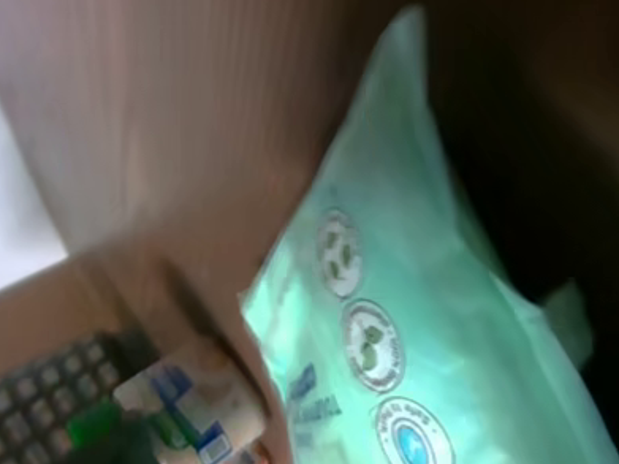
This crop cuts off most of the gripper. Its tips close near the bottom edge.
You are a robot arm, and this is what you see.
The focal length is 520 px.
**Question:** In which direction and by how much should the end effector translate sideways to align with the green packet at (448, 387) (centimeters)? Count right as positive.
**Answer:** +1.3

